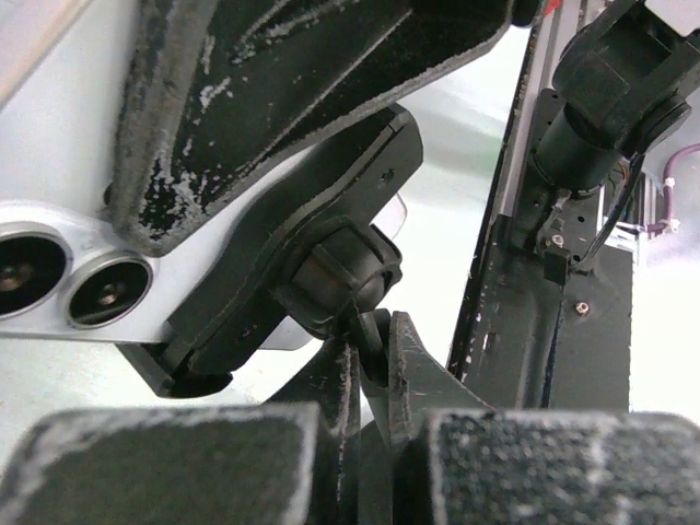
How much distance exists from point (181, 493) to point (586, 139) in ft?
1.24

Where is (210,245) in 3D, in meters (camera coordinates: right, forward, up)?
(-0.028, 0.099, 0.003)

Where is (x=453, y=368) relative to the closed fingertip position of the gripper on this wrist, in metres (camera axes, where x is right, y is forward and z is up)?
(0.062, 0.171, -0.055)

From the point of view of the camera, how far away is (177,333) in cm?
10.4

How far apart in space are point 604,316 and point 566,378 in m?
0.06

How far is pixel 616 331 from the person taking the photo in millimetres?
338

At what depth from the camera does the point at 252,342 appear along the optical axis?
0.12 metres

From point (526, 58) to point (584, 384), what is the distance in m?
0.35

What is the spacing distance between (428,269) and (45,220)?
0.30 meters

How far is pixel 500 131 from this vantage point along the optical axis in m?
0.43

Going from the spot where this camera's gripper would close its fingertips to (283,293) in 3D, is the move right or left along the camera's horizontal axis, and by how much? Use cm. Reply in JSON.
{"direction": "left", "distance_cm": 2.5}

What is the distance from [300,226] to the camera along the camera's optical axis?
4.03 inches

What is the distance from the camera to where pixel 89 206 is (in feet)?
0.23

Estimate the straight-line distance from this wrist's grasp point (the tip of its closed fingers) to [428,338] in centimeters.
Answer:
18.8

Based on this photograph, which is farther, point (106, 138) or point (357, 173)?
point (357, 173)

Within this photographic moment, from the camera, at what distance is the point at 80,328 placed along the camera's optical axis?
0.08m

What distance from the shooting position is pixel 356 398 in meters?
0.08

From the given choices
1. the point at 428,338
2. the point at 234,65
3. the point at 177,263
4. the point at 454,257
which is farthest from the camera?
the point at 454,257

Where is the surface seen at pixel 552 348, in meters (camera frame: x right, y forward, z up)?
(0.146, 0.327, -0.062)

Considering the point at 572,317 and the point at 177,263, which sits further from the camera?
the point at 572,317

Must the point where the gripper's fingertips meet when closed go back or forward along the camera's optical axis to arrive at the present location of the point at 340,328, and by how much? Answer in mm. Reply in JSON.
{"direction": "back", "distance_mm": 36}

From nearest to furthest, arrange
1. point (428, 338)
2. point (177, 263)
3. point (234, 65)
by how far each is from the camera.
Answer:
point (234, 65), point (177, 263), point (428, 338)

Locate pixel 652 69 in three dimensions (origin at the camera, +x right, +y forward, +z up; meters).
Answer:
(0.187, 0.274, 0.119)

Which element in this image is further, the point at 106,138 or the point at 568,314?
the point at 568,314

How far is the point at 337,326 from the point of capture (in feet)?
0.37

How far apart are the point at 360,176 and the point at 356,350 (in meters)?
0.04
